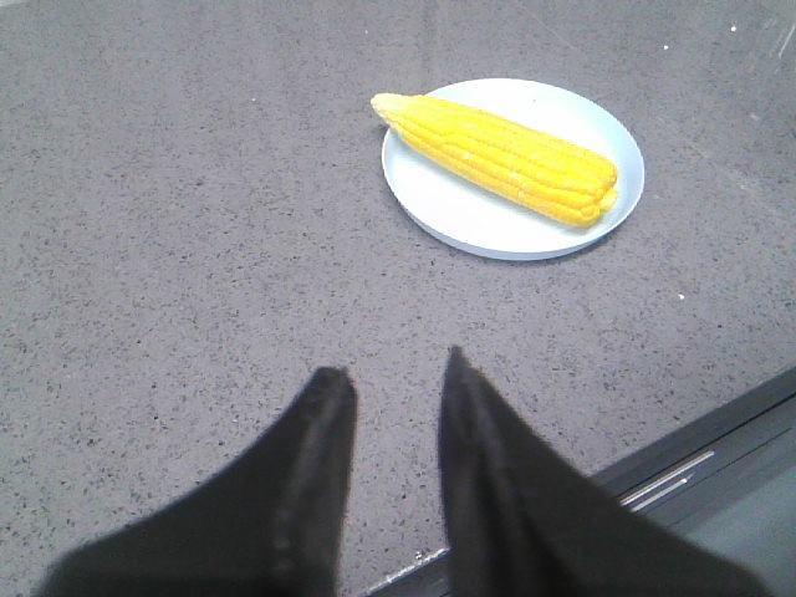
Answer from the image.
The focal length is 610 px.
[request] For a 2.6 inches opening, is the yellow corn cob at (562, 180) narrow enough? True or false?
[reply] True.
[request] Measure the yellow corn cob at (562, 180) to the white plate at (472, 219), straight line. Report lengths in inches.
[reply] roughly 2.6 inches
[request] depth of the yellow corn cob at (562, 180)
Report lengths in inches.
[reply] Its depth is about 15.1 inches.
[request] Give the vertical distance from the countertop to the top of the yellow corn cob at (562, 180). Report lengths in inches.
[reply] It reaches 2.0 inches.
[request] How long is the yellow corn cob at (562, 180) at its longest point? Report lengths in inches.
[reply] Probably 7.2 inches.
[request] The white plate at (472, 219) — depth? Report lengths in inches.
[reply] I'd estimate 16.3 inches.
